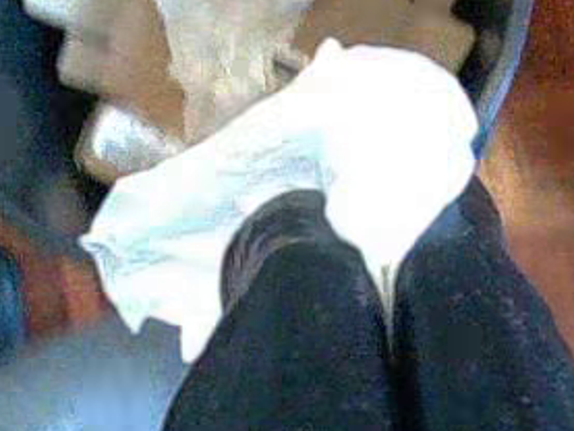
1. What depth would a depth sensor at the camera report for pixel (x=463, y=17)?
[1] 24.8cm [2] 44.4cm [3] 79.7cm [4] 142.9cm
[2]
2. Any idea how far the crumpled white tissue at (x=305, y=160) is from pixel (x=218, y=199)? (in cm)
1.9cm
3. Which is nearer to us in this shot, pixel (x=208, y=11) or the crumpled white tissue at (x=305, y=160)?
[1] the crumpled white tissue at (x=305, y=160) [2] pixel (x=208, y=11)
[1]
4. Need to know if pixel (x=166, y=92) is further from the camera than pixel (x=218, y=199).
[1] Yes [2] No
[1]
